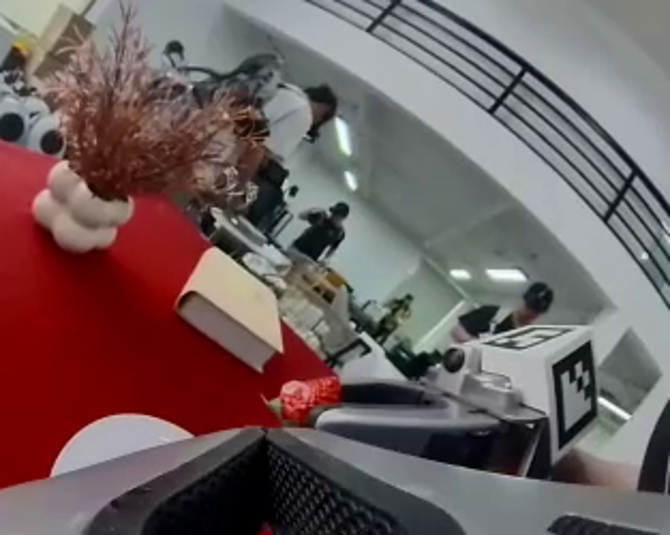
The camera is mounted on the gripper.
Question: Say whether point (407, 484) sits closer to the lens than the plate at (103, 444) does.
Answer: yes

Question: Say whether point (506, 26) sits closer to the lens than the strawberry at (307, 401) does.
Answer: no

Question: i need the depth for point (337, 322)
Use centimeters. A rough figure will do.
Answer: 215 centimeters

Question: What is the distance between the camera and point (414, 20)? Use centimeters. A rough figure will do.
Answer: 305 centimeters

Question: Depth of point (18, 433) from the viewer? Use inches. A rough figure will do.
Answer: 5 inches

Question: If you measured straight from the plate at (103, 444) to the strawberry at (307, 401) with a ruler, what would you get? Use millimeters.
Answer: 147 millimeters

